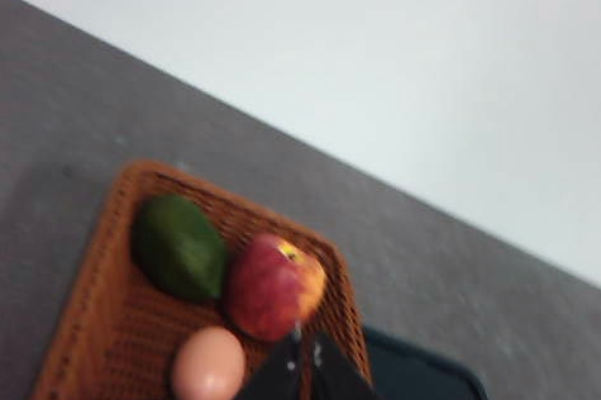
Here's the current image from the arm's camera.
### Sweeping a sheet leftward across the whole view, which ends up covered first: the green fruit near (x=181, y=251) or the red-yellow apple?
the red-yellow apple

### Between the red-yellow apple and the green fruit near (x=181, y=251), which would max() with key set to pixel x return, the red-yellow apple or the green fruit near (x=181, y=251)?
the red-yellow apple

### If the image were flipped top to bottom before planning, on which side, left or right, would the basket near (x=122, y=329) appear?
left

